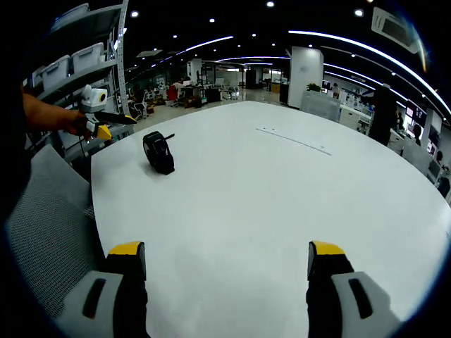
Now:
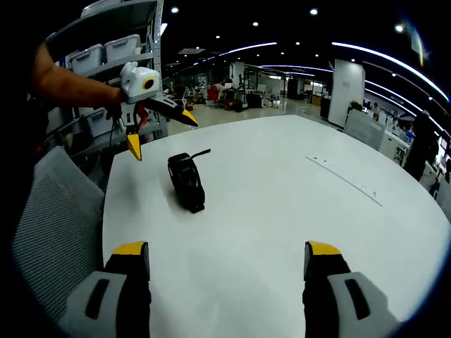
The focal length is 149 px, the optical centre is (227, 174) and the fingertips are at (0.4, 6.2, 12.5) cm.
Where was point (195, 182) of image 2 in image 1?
[165, 149]
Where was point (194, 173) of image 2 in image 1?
[164, 143]
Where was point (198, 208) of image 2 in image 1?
[170, 170]
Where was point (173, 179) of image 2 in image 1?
[147, 154]
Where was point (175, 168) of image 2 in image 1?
[149, 142]
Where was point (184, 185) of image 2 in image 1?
[157, 153]
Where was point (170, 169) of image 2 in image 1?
[146, 144]
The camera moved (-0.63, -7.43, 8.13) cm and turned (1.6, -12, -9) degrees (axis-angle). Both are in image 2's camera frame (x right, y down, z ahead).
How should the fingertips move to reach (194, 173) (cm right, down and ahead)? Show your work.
Match in image 1: (164, 143)
Lens distortion: too large to triangulate
Depth ~ 24.6 cm
Right of the camera = (x - centre x) * depth / focal length = (194 - 227) * 24.6 / 149 = -5.4 cm
Down from the camera = (y - centre y) * depth / focal length = (173 - 174) * 24.6 / 149 = -0.2 cm
Offset = (right, down, depth) - fingertips = (-5.4, -0.2, 24.6) - (0.4, 6.2, 12.5) = (-5.8, -6.4, 12.1) cm
Is that point where the fingertips would close? no
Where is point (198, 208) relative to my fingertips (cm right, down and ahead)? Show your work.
Match in image 1: (170, 170)
Lens distortion: small
Corrected for the turn = (170, 170) rotated by (-1.6, 12, 9) degrees = (204, 168)
Shift in y = 168 - 208 = -40 px
Pixels from centre = 168 - 174 = -6 px
Depth = (focal length * move down - pixels from centre * move ahead) / shift = (149 * (-7.43) - (-6) * 8.13) / (-40) = (-1107.07 - (-48.78)) / (-40) = -1058.29 / (-40) = 26.5 cm
Right of the camera ~ -5.3 cm
Down from the camera ~ 6.2 cm
Offset = (right, down, depth) - fingertips = (-5.3, 6.2, 26.5) - (0.4, 6.2, 12.5) = (-5.7, 0.0, 14.0) cm
Is that point where the fingertips would close? no
